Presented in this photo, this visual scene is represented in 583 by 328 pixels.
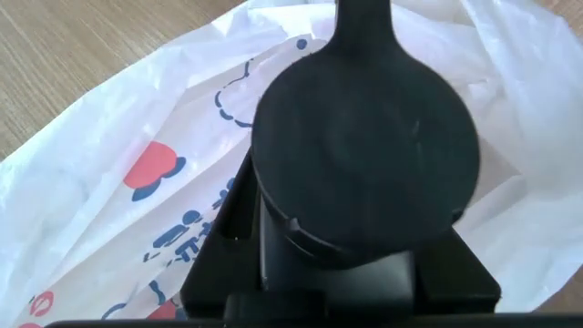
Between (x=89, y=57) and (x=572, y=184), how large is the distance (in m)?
0.342

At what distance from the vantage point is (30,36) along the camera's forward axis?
216mm

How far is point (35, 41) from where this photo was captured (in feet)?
0.704

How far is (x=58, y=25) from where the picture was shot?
219mm

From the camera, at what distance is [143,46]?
0.214m

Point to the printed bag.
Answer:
(137, 182)

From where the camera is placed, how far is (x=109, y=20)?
22.1 cm

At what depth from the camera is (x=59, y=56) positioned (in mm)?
211

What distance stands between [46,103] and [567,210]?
0.351 m

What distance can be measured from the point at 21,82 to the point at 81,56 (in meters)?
0.043

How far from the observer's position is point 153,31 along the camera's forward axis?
0.716 feet

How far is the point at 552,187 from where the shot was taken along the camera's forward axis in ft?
0.636

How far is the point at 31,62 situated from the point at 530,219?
35.9cm

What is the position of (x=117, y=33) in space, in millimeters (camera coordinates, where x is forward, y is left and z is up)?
(218, 127, 95)

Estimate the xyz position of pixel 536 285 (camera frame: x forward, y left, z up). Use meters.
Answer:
(0.174, -0.149, -0.074)
